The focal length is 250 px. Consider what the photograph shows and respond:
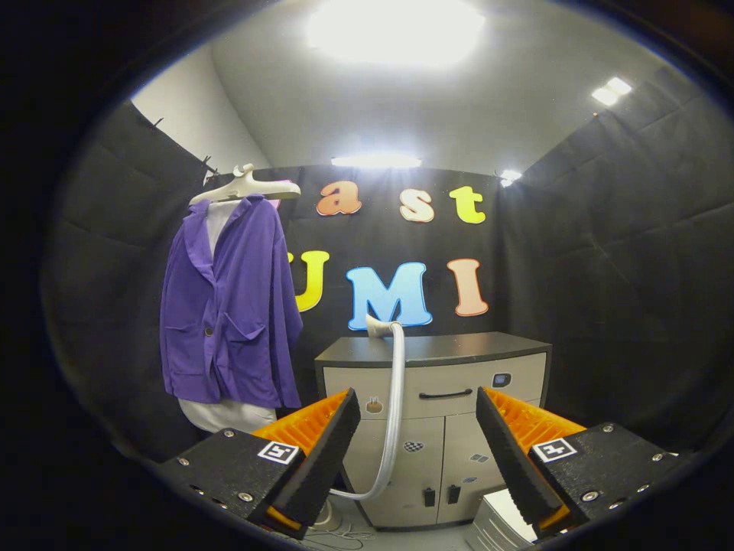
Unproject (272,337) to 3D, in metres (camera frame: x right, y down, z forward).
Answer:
(-0.215, 0.151, 0.516)

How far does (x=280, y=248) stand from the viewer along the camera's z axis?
0.580 m

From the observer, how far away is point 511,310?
0.953 meters

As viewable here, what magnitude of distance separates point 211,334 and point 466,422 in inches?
24.12

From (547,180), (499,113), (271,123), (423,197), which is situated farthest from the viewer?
(271,123)

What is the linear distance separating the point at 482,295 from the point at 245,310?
93.1 centimetres

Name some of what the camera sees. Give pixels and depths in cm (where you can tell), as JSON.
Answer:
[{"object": "purple jacket", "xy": [229, 306], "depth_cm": 49.7}, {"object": "grey cabinet", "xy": [447, 383], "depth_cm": 45.3}, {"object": "white hanger", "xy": [244, 185]}]

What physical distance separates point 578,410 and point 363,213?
1.382 meters

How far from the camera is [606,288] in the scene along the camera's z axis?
0.532m

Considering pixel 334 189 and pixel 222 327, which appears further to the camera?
pixel 334 189

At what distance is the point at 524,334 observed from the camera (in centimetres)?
90.0

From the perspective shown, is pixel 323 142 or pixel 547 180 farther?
pixel 323 142

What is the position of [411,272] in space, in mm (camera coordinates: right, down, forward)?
(191, -18, 1064)

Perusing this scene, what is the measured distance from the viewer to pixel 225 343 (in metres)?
0.474

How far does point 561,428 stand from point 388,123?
10.931ft

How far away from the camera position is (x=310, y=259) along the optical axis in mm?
1133

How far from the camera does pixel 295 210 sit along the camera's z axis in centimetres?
122.7

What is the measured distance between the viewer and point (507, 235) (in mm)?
1064
